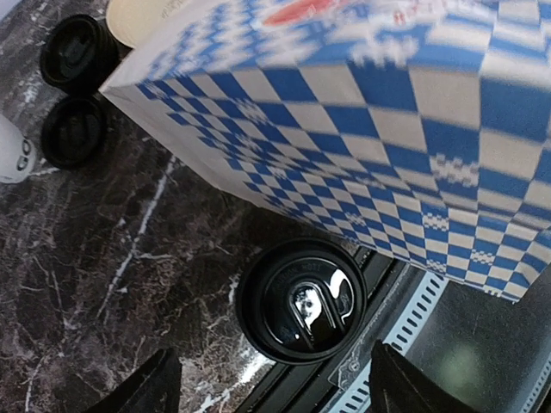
the point at (77,335) distance from lens ... 0.261 meters.
sensor-to-point at (300,243) distance ... 0.184 meters.
viewer distance to the round black lid near (300,301) ... 0.172 meters.
farther one between the point at (396,376) and the point at (245,344) ... The point at (245,344).
camera depth of the point at (17,160) ... 0.246 meters.
camera range to the point at (429,331) ... 0.298 meters.
distance from the point at (300,243) to the round black lid near (300,301) ... 0.037 meters.
3D distance between the point at (396,376) and the point at (429,331) ... 0.294 meters.
